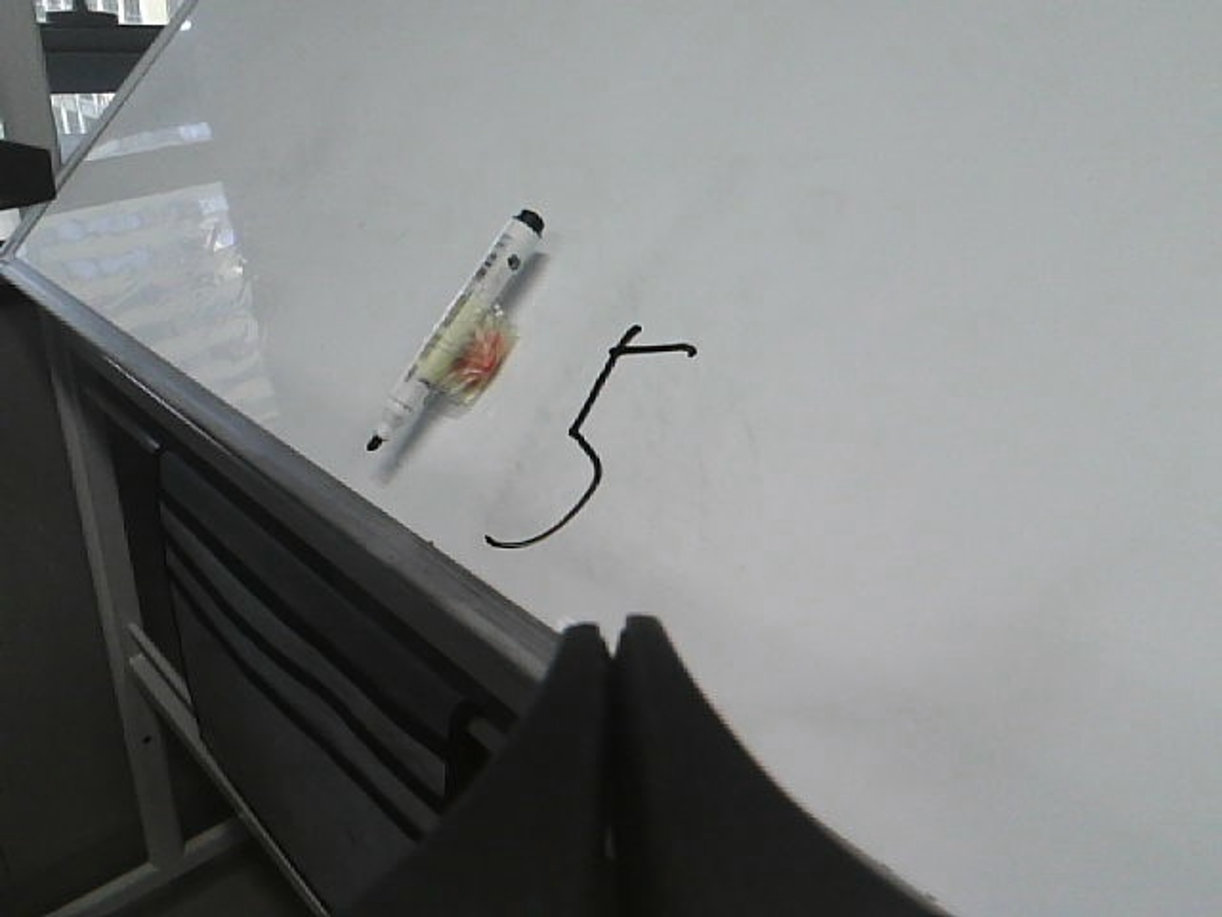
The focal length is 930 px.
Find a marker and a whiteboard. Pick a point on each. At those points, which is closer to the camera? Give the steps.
Marker: at (516, 243), depth ≈ 44.0 cm
Whiteboard: at (913, 514), depth ≈ 30.7 cm
Comparison: 30.7 < 44.0
Answer: whiteboard
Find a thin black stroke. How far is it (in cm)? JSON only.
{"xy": [621, 348], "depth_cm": 40.4}
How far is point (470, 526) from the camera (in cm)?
40.5
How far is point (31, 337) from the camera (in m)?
0.845
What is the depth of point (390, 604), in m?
0.439
